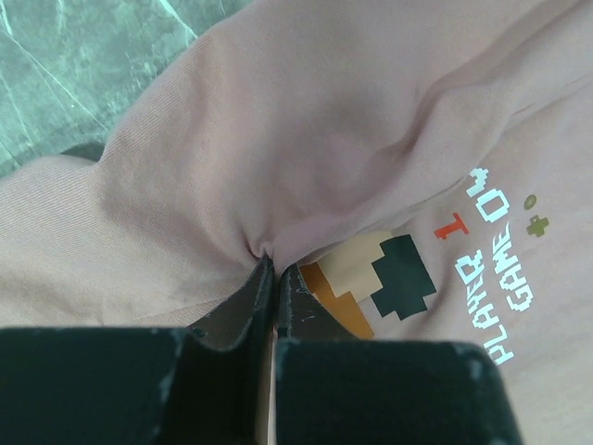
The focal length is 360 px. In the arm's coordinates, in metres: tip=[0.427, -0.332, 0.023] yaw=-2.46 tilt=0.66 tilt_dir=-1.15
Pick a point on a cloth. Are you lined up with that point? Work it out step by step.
Cloth: at (316, 124)
Where the gripper would land, going straight down: (280, 267)
Error right in the picture ≈ 0.013 m
Error up in the picture ≈ 0.058 m
Picture right, in the arm's axes = (cos(yaw), sin(yaw)) = (cos(-2.46), sin(-2.46)) = (-0.777, -0.630)
Picture up, in the arm's axes = (-sin(yaw), cos(yaw)) = (0.630, -0.777)
Move = error right × picture right + error up × picture up = 0.013 × (-0.777, -0.630) + 0.058 × (0.630, -0.777) = (0.026, -0.053) m
Goal = tip + move = (0.427, -0.332) + (0.026, -0.053) = (0.453, -0.385) m
Length of the move = √(0.026² + (-0.053)²) = 0.059 m
Lined up (within 0.02 m)? 0.059 ≥ 0.02, so no
